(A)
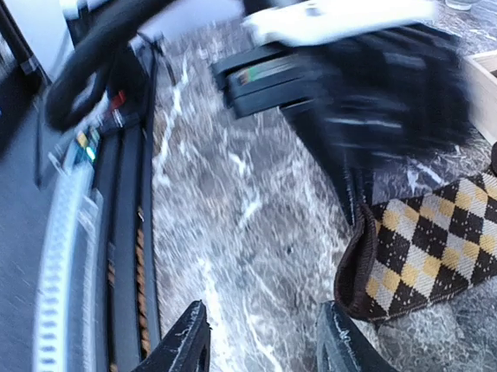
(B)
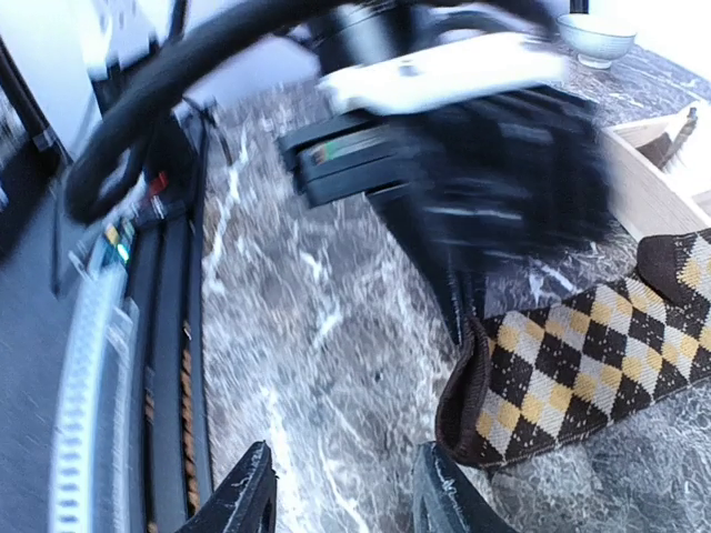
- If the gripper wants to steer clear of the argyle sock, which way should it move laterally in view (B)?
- left
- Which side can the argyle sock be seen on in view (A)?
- right
